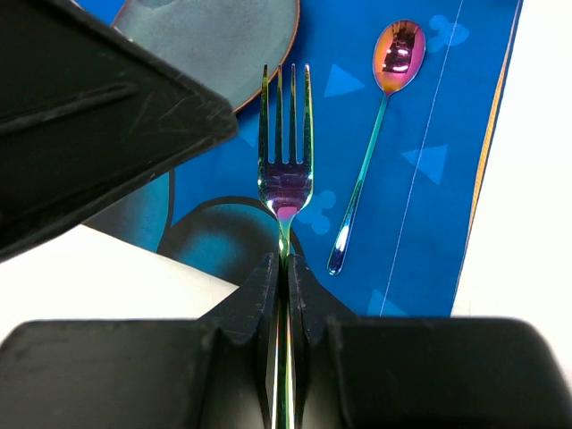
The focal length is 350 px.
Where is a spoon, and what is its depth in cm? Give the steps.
Pixel: (399, 48)
Opposite edges: (327, 268), (409, 20)
Apparent size = sqrt((409 - 327)^2 + (268 - 20)^2) = 261 px
Actual size: about 20.2 cm
Distance = focal length * actual size / apparent size = 350 * 20.2 / 261 = 27.1 cm
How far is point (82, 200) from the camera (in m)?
0.089
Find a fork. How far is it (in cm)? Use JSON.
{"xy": [284, 182], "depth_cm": 14.9}
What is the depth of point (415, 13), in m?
0.295
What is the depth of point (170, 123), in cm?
10.1
